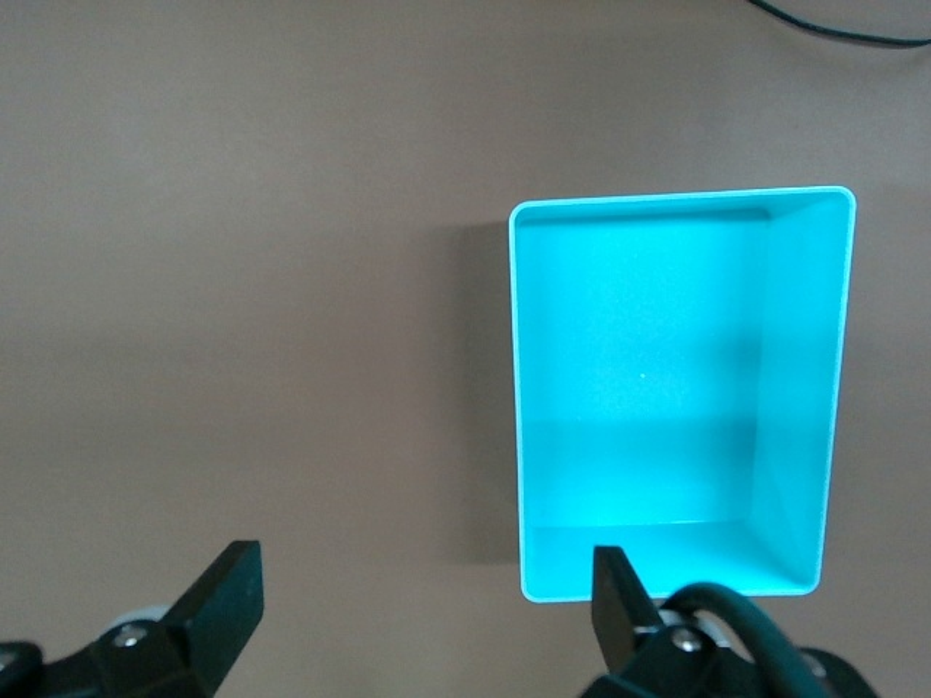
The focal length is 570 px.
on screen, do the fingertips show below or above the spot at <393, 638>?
above
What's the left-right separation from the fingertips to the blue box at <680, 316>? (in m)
right: 0.204 meters
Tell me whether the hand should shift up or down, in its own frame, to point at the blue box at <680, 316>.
up
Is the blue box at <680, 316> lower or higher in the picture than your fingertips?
higher
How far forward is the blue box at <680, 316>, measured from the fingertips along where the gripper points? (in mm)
347 millimeters
